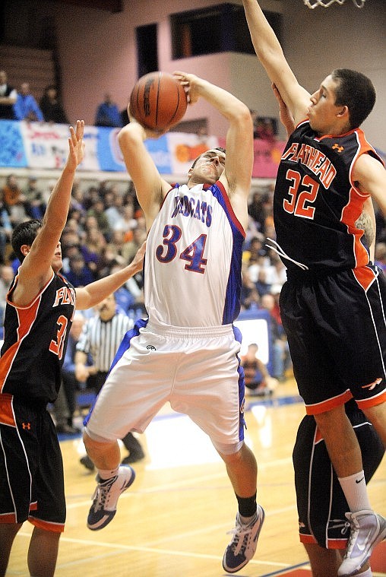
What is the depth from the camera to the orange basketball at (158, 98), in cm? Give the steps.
Edges: (158, 71), (159, 133)
True size across the view ≈ 32.1 cm
Size in pixels = √((159 − 158)² + (133 − 71)²) = 62 px
Focal length ≈ 820 px
Depth = focal length × true size ÷ size in pixels = 820 × 32.1 ÷ 62 = 424.5 cm
